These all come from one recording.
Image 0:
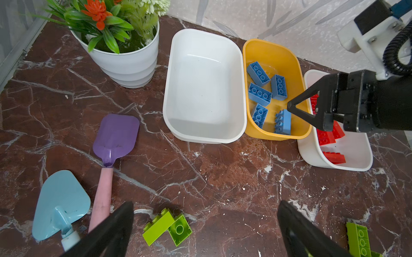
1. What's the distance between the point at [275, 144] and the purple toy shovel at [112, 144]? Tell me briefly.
Looks like 14 in.
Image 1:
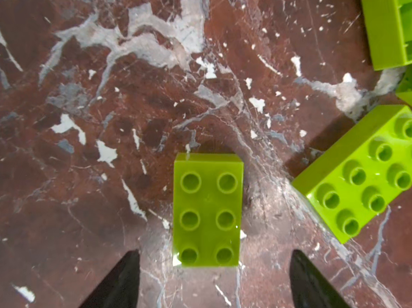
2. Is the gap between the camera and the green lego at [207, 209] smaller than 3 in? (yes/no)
No.
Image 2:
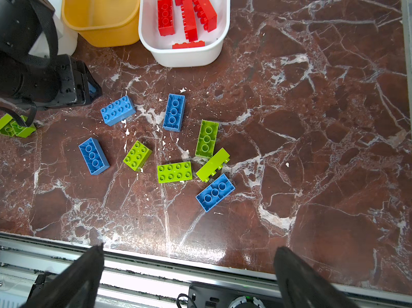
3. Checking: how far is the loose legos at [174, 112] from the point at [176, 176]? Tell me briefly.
About 5 in, straight-line.
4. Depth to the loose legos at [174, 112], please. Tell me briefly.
About 13 in from the camera.
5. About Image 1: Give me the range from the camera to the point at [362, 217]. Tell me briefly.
Estimated at 5 in.
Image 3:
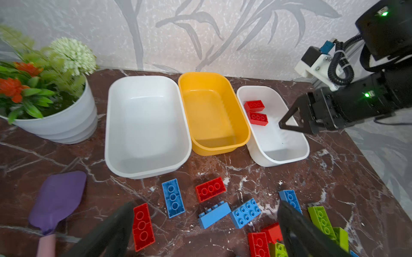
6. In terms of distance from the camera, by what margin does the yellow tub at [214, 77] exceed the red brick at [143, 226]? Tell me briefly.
8 in more distance.
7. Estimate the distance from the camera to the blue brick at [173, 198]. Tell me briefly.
It's 12 in away.
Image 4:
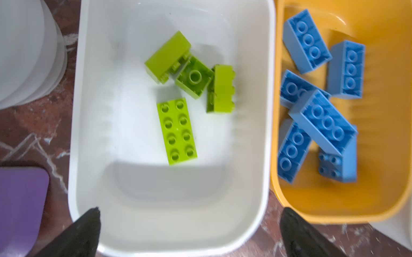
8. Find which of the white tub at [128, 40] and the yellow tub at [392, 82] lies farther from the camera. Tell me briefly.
I think the yellow tub.
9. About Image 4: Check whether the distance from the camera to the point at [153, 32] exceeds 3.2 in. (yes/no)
Yes.
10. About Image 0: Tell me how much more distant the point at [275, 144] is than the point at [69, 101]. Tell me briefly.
I'd say 3 in.
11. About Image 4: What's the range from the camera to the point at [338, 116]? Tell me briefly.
8 in or so.
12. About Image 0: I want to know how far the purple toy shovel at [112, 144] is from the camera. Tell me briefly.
I'd estimate 10 in.
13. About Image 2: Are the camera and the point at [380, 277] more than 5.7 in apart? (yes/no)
Yes.
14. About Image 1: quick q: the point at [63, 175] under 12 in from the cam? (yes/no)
Yes.
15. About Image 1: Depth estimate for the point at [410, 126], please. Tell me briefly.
Depth: 4 in.
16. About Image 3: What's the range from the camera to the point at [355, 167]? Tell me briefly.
About 19 in.
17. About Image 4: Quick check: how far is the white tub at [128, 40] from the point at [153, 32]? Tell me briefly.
It's about 1 in.
